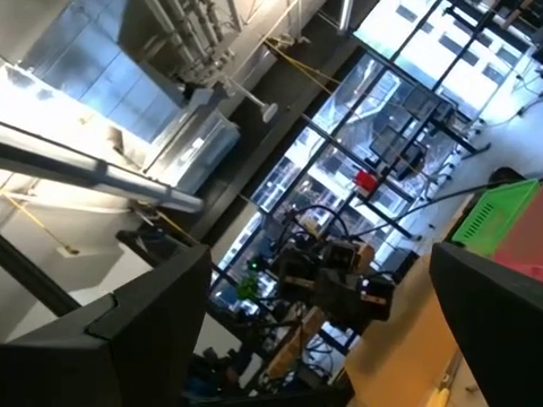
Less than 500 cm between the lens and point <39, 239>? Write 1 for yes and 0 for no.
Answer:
1
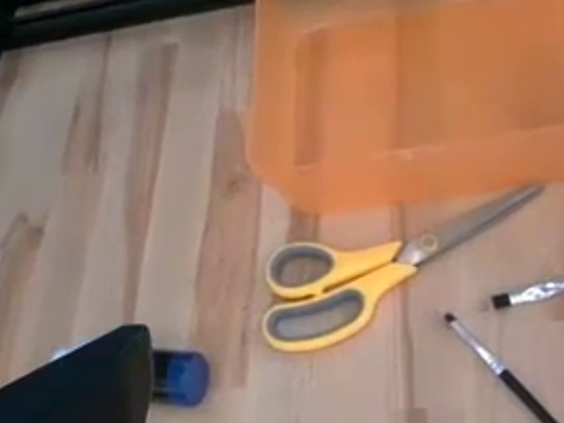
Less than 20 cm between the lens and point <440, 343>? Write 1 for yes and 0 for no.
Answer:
0
